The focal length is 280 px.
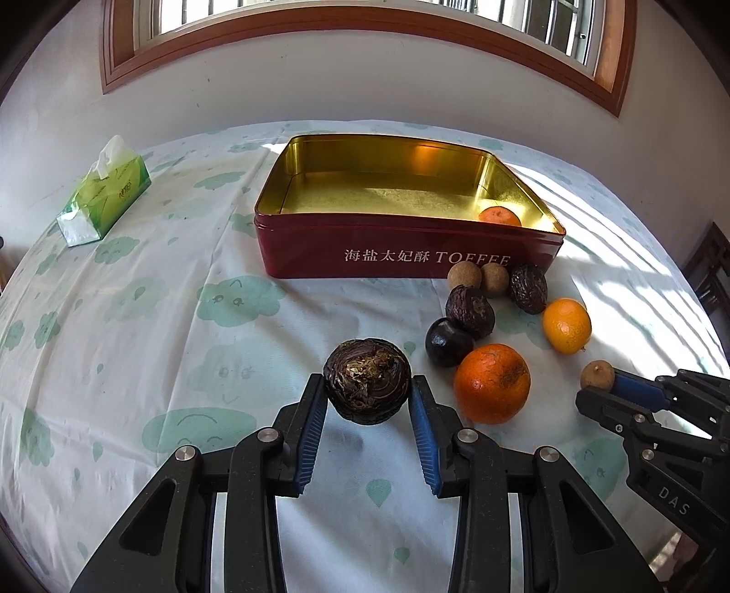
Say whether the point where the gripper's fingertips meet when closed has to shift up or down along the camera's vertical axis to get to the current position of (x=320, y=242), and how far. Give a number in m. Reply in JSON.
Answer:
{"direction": "up", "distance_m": 0.075}

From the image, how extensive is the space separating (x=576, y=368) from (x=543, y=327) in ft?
0.136

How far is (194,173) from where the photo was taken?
1.016ft

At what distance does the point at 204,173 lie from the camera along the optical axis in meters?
0.307

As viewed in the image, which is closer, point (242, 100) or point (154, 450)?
point (154, 450)

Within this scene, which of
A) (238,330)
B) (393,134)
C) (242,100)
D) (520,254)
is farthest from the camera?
(242,100)

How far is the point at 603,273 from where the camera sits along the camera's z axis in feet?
0.762

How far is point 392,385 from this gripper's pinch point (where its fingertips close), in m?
0.026

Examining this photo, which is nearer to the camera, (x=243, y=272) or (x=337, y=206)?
(x=243, y=272)

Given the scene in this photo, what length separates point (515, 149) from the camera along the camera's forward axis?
1.531ft

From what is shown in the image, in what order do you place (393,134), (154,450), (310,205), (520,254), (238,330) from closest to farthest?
1. (154,450)
2. (238,330)
3. (520,254)
4. (310,205)
5. (393,134)

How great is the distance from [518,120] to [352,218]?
2.374 feet

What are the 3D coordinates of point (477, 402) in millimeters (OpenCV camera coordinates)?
(51, 43, 117)

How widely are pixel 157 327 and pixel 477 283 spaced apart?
0.221 meters

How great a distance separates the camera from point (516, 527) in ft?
0.310

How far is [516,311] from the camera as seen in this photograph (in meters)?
0.186

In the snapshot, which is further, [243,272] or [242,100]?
[242,100]

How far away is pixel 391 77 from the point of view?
48.0cm

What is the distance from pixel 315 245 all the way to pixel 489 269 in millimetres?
117

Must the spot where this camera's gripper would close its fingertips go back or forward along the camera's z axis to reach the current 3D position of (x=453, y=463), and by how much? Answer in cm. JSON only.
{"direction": "back", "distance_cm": 6.2}

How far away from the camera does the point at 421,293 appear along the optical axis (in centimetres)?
18.9

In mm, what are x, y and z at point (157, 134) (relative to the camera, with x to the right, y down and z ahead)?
(-577, -481, 495)

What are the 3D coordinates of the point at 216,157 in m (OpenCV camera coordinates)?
(-0.235, -0.235, 0.344)

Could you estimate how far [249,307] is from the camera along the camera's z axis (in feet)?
0.561

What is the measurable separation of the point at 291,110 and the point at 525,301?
0.657m

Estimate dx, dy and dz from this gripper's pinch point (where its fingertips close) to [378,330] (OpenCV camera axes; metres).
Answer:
(0.008, -0.022, 0.038)

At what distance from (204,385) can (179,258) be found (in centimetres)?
12.6
